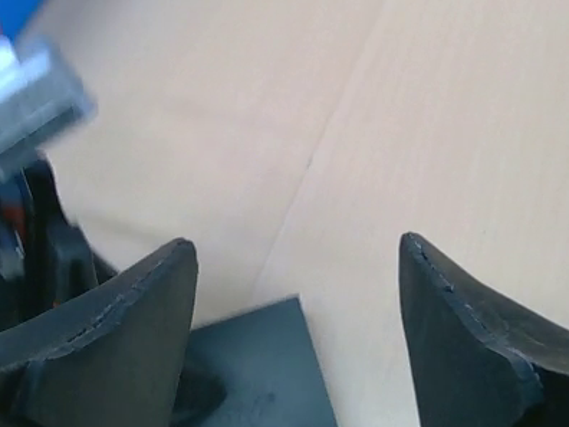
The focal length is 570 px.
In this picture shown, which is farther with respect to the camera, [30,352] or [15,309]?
[15,309]

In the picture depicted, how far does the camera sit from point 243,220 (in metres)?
0.334

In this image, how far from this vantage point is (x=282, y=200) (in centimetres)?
33.7

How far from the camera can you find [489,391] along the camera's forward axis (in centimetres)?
7.6

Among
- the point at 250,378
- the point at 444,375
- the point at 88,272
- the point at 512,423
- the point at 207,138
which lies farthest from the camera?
the point at 207,138

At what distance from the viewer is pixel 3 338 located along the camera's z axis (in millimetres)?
89

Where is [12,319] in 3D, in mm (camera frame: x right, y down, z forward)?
(-88, 34, 190)

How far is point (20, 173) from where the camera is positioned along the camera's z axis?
0.184 m

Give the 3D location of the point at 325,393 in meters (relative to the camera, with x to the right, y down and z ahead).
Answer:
(0.019, 0.080, 0.258)

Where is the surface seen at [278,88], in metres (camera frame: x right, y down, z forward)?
(-0.004, -0.084, 0.378)

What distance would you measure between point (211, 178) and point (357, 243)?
99 millimetres

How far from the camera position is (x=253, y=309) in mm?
282

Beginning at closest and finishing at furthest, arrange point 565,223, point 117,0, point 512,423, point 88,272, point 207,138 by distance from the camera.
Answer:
point 512,423
point 88,272
point 565,223
point 207,138
point 117,0

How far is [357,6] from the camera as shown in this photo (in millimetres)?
405

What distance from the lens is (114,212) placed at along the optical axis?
1.147ft

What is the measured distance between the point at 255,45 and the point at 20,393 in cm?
36.2

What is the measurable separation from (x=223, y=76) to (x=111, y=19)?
0.115 m

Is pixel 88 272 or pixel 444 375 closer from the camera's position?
pixel 444 375

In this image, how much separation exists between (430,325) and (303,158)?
24.2cm

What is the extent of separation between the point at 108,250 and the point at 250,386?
12.7 centimetres

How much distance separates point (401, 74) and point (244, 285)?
0.570 ft

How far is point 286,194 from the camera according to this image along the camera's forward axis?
33.9 centimetres

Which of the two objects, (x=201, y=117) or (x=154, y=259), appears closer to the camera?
(x=154, y=259)
